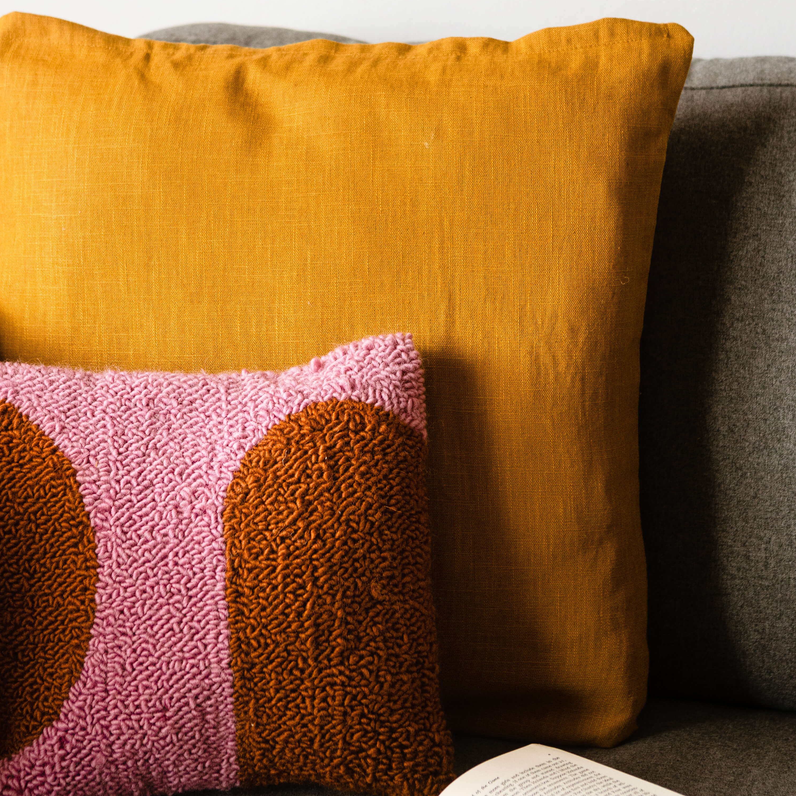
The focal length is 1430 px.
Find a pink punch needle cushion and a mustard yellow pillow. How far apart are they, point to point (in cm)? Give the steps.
Pink punch needle cushion: pixel (204, 578), depth ≈ 89.3 cm
Mustard yellow pillow: pixel (369, 252), depth ≈ 96.6 cm
Difference across the image ≈ 23.7 cm
Depth difference = 96.6 - 89.3 = 7.3 cm
Straight-line distance = sqrt(difference across the image^2 + depth difference^2) = sqrt(23.7^2 + 7.3^2) = 24.8 cm
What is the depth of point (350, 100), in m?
0.97
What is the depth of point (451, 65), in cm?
97.7
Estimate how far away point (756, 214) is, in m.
1.02
